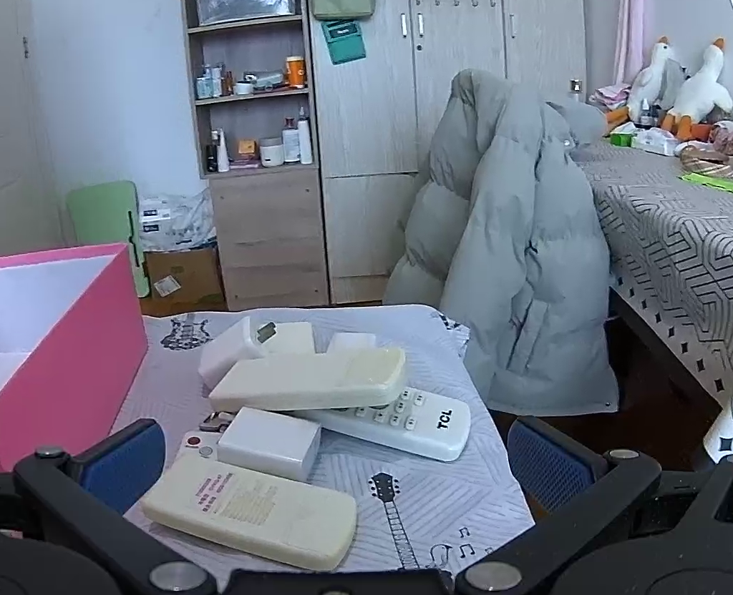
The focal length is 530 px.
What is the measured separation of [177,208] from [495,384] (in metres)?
1.819

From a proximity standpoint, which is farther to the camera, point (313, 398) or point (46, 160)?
point (46, 160)

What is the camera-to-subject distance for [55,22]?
2.013 m

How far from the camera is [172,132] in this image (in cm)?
229.0

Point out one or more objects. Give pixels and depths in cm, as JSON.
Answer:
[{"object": "white charger", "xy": [232, 355], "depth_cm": 42.0}, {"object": "white TCL remote", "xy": [400, 423], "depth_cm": 36.5}, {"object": "cream remote", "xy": [250, 512], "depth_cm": 28.7}, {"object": "white block", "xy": [271, 444], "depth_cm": 33.2}, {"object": "patterned table", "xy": [722, 251], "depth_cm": 56.6}, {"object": "wardrobe", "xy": [379, 129], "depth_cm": 207.4}]

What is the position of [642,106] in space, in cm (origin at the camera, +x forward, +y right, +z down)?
(151.4, 91.9, -63.0)

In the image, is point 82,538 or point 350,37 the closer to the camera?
point 82,538

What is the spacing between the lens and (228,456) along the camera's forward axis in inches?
12.89

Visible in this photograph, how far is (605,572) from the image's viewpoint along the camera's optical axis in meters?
0.055

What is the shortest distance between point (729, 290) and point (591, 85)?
5.845ft

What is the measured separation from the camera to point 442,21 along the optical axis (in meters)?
1.887

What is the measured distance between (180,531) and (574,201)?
826 millimetres

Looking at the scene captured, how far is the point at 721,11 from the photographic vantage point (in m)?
1.134

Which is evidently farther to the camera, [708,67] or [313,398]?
[708,67]

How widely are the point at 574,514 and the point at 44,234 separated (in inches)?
107.72

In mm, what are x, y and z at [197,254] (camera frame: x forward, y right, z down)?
(2360, -774, -198)

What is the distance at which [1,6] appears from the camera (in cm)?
171.0

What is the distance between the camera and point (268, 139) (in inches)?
89.04
